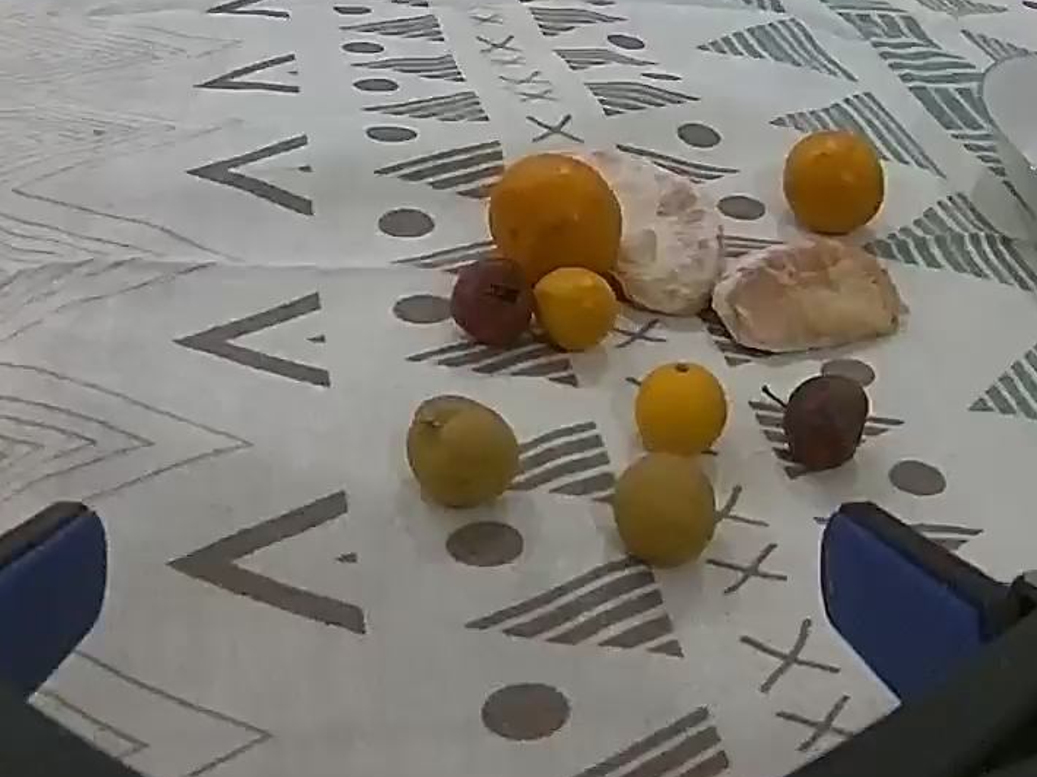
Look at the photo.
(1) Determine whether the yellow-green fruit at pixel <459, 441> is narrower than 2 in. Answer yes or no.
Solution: yes
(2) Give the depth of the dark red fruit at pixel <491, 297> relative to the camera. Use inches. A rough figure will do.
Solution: around 12 in
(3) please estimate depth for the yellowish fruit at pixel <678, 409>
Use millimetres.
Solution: around 283 mm
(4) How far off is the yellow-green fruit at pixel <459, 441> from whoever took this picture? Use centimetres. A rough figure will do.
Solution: around 26 cm
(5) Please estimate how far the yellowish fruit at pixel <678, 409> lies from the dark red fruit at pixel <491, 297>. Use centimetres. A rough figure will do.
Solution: around 7 cm
